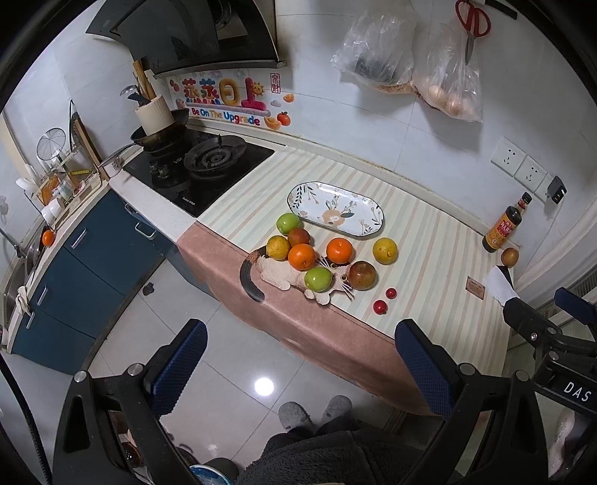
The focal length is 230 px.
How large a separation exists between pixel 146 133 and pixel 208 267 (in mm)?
800

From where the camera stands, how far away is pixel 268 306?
0.50 m

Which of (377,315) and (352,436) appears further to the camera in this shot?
(377,315)

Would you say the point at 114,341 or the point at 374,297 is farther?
the point at 114,341

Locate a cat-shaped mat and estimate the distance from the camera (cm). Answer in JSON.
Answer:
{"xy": [276, 274], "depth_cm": 54.1}

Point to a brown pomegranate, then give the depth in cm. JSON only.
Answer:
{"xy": [362, 275], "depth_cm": 48.3}

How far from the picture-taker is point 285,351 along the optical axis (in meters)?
1.15

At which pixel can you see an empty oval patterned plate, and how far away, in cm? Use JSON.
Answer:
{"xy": [368, 221], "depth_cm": 61.5}

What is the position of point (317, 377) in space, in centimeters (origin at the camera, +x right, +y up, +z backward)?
(8.9, -64.8, -107.6)

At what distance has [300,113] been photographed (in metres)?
0.70

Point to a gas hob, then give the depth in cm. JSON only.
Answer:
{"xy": [209, 164], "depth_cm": 74.9}

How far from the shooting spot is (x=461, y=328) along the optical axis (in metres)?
0.45

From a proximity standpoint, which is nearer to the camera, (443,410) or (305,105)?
(443,410)

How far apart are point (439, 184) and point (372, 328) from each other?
49.9 cm

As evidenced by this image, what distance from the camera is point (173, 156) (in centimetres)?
83.6

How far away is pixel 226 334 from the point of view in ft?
3.92

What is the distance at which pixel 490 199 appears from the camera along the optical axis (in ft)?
1.69

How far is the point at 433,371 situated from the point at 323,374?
1.17m

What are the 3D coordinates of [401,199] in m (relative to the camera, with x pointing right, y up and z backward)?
(0.327, 0.175, -0.678)

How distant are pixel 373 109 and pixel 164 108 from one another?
871 mm

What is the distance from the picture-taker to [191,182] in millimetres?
726

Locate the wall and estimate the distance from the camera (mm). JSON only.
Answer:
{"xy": [432, 129], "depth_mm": 492}
